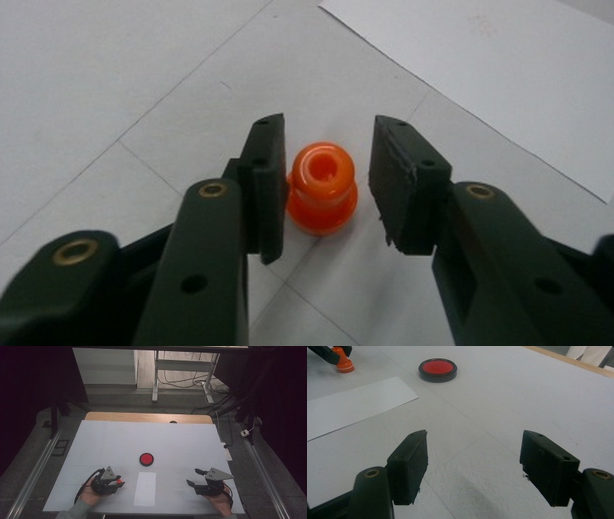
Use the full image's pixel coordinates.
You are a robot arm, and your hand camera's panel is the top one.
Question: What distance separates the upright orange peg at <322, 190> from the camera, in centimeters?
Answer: 8.9 centimeters

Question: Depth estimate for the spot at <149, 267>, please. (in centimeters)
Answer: 6.7 centimeters

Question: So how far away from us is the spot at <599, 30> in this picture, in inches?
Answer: 5.9 inches

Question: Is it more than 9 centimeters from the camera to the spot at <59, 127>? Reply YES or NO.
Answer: YES

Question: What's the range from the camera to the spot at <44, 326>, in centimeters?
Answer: 4.4 centimeters

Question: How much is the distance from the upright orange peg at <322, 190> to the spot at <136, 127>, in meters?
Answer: 0.089 meters

